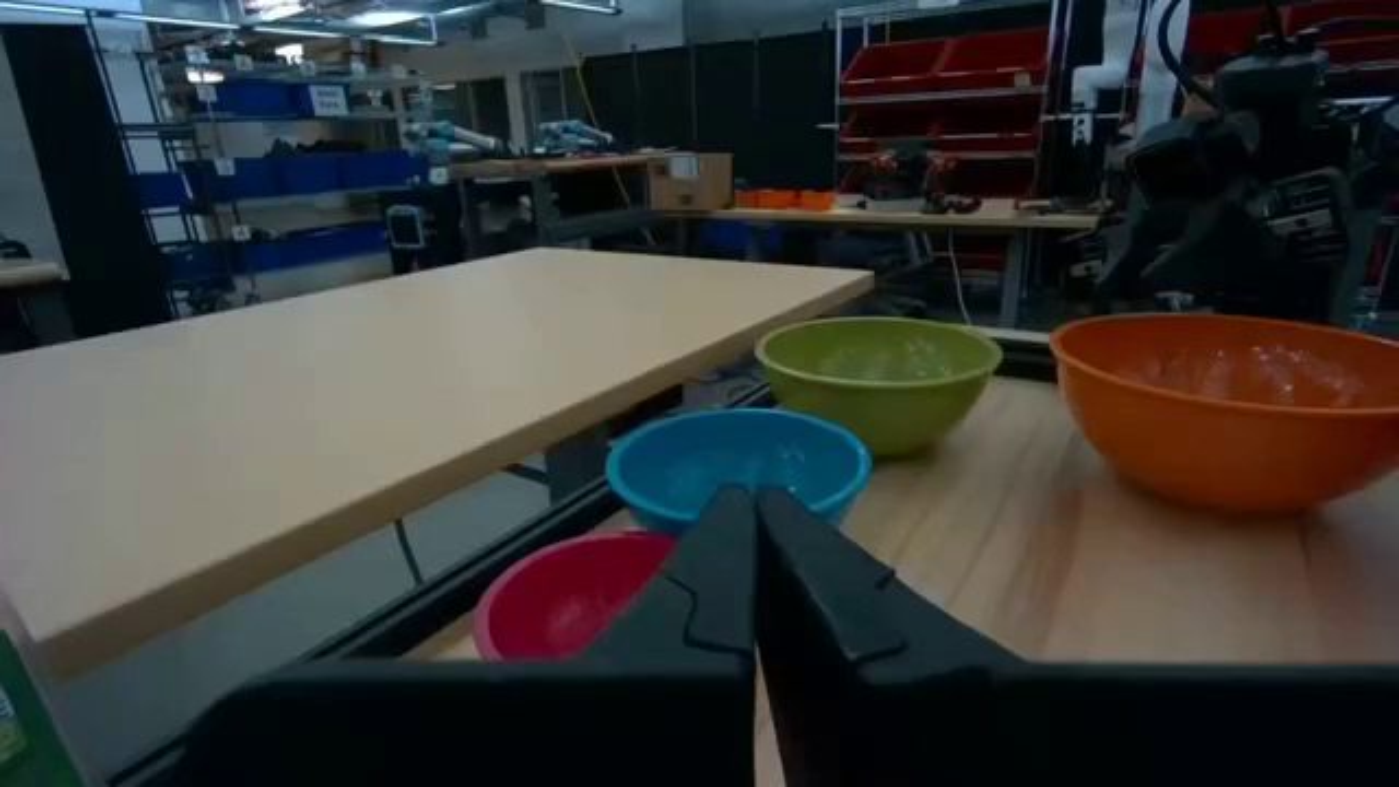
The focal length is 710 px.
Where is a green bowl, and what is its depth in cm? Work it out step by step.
Position in the image: (857, 390)
Opposite edges: (772, 386), (984, 386)
Size in the image = 984 − 772 = 212 px
Physical size ≈ 15.2 cm
Depth = focal length × physical size ÷ size in the image = 710 × 15.2 ÷ 212 = 50.9 cm
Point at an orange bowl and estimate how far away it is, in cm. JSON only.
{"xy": [1236, 407], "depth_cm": 38.9}
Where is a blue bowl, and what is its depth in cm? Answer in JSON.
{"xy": [696, 451], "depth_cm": 47.2}
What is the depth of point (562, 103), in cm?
515.0
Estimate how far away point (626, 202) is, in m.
3.596
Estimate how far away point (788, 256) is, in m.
3.749
